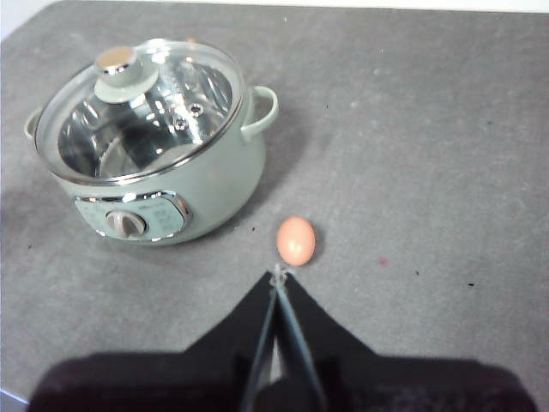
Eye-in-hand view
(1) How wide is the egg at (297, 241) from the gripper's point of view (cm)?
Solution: 4.3
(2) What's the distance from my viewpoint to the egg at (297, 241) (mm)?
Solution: 414
